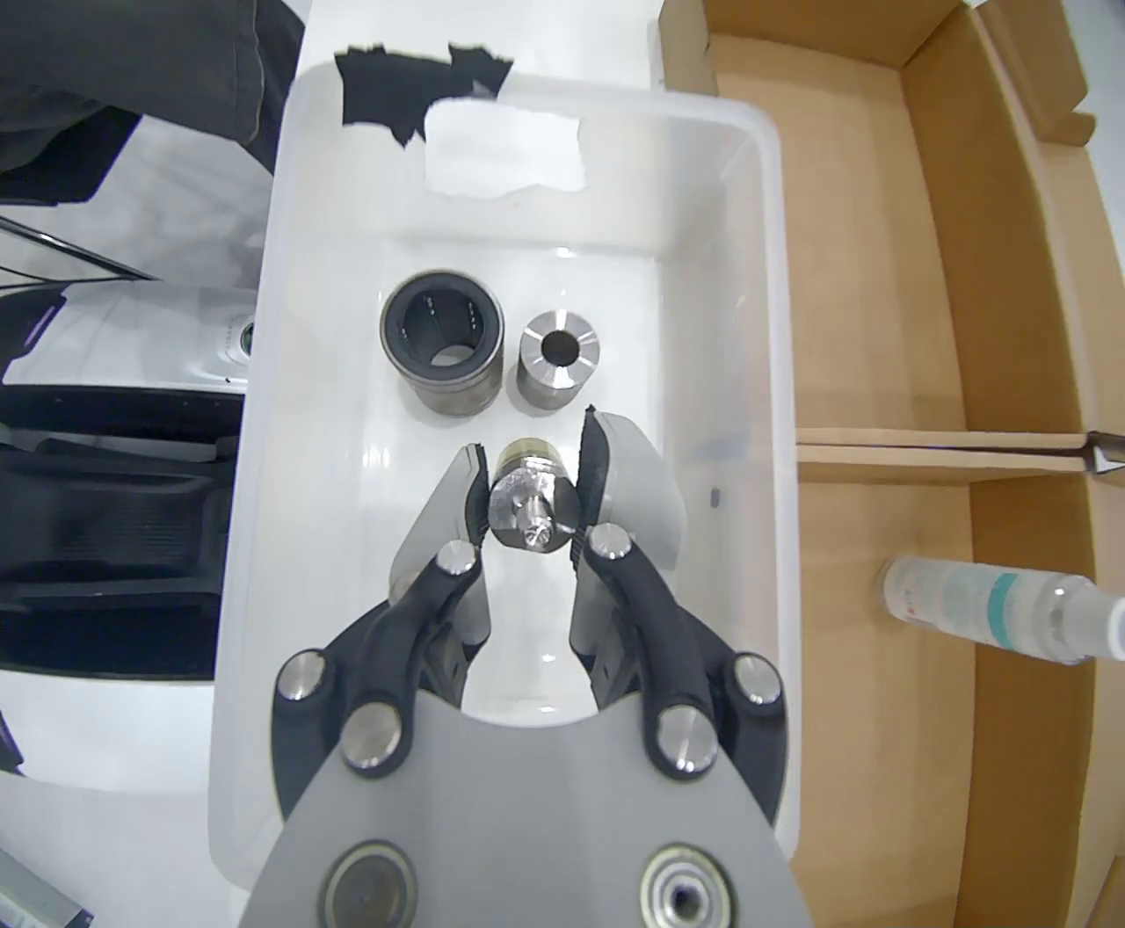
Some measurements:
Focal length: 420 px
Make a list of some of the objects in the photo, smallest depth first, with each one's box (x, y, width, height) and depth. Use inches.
1. silver metal cylinder: [517, 309, 83, 101], 8.1 in
2. silver metal cylinder: [380, 271, 124, 146], 8.5 in
3. clear plastic bin: [209, 65, 592, 823], 9.7 in

